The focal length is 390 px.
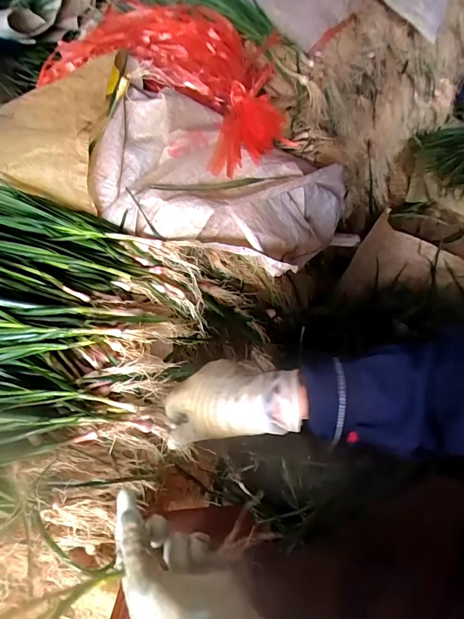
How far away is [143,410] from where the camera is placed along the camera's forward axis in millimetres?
471

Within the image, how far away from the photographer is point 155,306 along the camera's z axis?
0.53 m

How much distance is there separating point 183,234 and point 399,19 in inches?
37.07

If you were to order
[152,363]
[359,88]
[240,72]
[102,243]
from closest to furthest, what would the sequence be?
1. [152,363]
2. [102,243]
3. [240,72]
4. [359,88]

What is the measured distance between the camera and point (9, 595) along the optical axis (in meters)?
0.43

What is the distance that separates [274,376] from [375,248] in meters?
0.83

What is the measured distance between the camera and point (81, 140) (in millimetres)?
526

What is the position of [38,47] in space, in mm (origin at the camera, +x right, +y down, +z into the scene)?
(-527, -713, 1047)

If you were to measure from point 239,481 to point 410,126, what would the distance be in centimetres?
141.3

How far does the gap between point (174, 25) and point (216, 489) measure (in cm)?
85.7

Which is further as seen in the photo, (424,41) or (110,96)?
(424,41)

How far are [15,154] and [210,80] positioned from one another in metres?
0.33

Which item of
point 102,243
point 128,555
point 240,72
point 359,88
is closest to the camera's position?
point 128,555

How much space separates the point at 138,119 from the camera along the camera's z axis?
0.57 m

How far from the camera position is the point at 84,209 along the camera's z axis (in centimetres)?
57.7

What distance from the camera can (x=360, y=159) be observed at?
1.07 metres

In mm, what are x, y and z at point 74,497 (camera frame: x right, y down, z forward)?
(-177, 211, 432)

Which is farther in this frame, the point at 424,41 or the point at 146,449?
the point at 424,41

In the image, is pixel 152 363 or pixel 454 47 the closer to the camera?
pixel 152 363

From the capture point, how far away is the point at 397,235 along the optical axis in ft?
3.74

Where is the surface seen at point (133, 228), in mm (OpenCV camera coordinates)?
(-143, -117, 555)

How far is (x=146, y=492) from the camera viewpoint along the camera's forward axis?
48.2cm

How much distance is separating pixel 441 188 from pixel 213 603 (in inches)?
56.28
